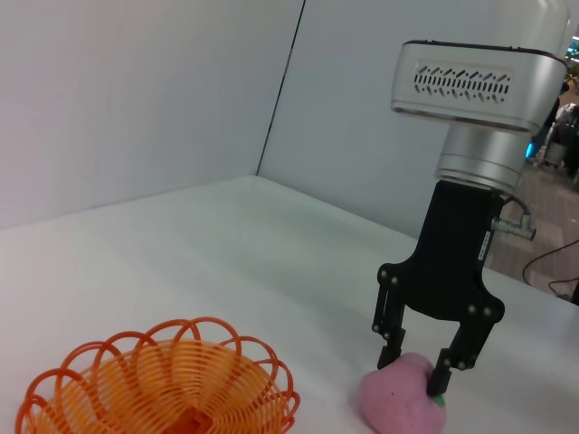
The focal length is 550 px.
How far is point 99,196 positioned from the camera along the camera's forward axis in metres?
0.61

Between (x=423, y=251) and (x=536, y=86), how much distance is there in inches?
4.90

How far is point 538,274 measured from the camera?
96.51 inches

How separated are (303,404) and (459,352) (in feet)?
0.38

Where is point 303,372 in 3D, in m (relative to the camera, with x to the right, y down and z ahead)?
(0.016, 0.120, 0.433)

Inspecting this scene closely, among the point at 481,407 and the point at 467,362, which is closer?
the point at 467,362

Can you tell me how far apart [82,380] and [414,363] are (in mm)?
227

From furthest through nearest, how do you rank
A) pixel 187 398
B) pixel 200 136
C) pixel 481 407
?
1. pixel 200 136
2. pixel 481 407
3. pixel 187 398

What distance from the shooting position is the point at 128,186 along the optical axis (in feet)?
2.14

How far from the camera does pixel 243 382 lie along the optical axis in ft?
1.20

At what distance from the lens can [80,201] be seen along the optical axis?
0.59m

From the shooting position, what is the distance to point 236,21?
0.71 m

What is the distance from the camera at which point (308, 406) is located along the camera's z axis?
0.40 meters

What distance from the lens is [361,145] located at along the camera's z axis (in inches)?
34.19

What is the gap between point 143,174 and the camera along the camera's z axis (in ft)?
2.19

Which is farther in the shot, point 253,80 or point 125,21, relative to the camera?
point 253,80

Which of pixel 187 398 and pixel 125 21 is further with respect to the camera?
pixel 125 21

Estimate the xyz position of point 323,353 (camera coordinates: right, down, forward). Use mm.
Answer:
(34, 114, 469)

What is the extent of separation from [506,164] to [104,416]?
288 millimetres

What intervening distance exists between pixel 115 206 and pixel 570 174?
4.33 meters

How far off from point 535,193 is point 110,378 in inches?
170.66

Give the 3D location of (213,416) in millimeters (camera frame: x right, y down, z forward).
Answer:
(-43, 123, 346)

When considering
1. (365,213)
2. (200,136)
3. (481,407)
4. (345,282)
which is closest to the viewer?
(481,407)
